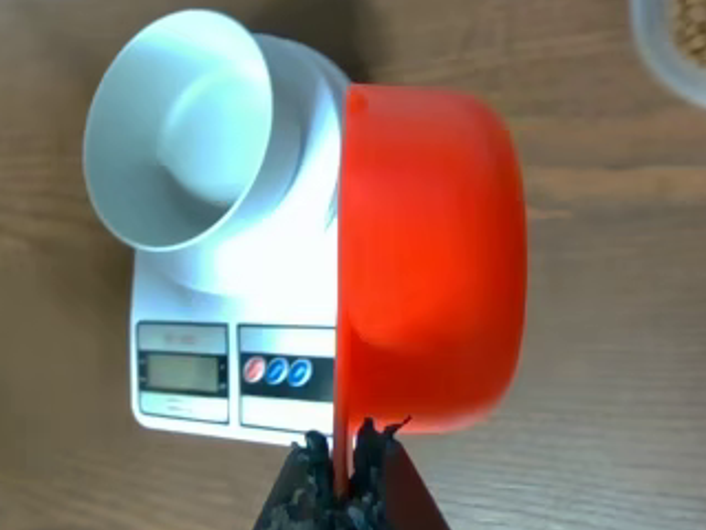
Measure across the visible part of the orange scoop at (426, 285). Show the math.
Actual size ≈ 2.8 cm
Edge pixels: (339, 284), (524, 288)
Apparent size = sqrt((524 - 339)^2 + (288 - 284)^2) = 185 px
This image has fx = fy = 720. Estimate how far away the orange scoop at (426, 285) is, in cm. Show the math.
Distance from the camera = focal length * actual size / apparent size = 720 * 2.8 / 185 = 10.9 cm
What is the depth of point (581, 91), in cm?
33.8
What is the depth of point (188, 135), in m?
0.401
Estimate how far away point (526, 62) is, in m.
0.353
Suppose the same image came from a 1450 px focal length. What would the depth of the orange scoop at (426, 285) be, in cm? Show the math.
Distance from the camera = focal length * actual size / apparent size = 1450 * 2.8 / 185 = 21.9 cm
